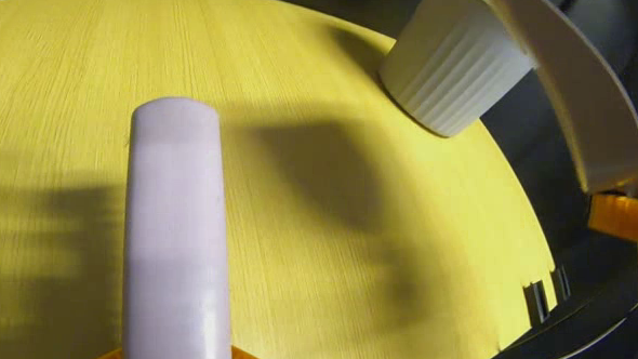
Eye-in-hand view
Point to the bin, then give the depth in inches. Return JSON. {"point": [447, 75], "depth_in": 17.1}
Which is nearer in depth, the surface at column 236, row 88 or the surface at column 281, row 41? Return JSON. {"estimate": "surface at column 236, row 88"}
